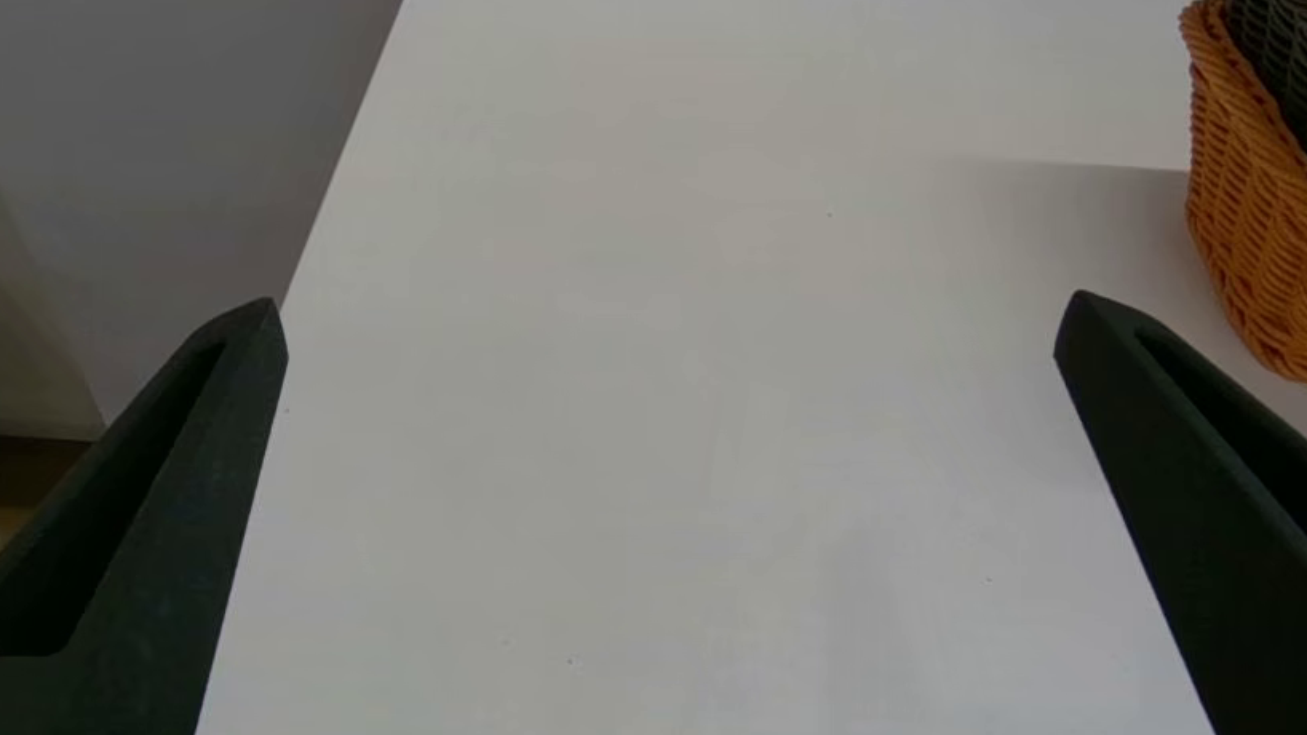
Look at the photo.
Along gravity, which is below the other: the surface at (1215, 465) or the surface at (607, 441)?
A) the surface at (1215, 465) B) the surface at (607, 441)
B) the surface at (607, 441)
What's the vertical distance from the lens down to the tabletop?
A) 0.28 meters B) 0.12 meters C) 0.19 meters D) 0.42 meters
A) 0.28 meters
